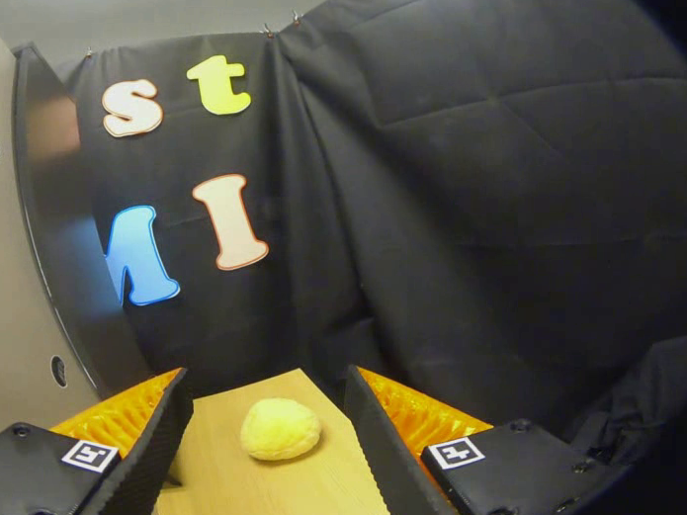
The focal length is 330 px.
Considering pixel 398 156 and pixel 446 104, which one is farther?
pixel 398 156

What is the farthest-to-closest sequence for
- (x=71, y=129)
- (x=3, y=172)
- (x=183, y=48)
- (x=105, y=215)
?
(x=183, y=48), (x=105, y=215), (x=71, y=129), (x=3, y=172)

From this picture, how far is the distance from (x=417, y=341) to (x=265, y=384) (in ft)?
1.527

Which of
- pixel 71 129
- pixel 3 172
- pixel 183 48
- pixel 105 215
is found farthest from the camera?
pixel 183 48

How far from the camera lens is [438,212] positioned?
2.550 feet

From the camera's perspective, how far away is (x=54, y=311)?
10.51 inches

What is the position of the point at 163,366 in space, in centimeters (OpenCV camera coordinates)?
(-51.2, 38.1, 77.3)

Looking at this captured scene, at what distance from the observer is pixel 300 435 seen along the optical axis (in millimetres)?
510

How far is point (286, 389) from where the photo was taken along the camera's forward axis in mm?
805

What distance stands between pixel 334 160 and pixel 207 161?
0.392 metres

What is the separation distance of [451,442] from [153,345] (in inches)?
36.16

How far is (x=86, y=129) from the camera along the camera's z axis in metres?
0.621

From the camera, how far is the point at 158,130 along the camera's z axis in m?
0.766

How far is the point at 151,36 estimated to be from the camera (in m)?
0.738

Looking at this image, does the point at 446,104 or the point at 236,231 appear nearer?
the point at 446,104

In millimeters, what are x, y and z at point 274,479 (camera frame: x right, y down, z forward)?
(-96, 493, 461)

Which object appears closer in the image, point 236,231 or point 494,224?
point 494,224

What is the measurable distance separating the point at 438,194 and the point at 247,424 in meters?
0.738

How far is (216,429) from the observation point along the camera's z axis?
632 mm

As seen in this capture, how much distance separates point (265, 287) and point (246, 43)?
1053 millimetres

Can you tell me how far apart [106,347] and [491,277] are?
820 millimetres

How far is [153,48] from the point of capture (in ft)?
2.421

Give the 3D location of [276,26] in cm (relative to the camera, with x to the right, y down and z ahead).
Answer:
(-21.5, -115.2, 101.4)
